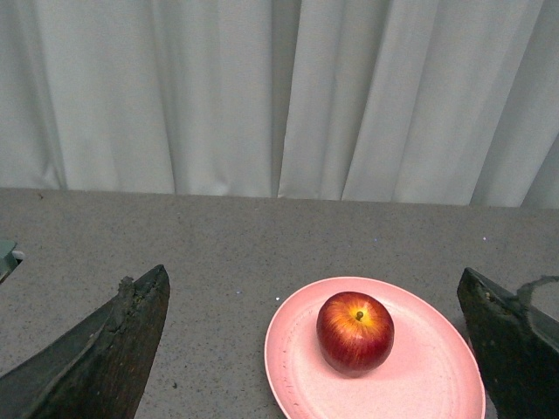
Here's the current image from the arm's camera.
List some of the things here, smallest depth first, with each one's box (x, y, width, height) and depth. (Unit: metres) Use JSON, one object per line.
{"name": "red apple", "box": [316, 292, 79, 85], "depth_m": 0.339}
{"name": "pink plate", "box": [265, 277, 221, 142], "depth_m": 0.377}
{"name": "white curtain", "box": [0, 0, 559, 208], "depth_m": 0.592}

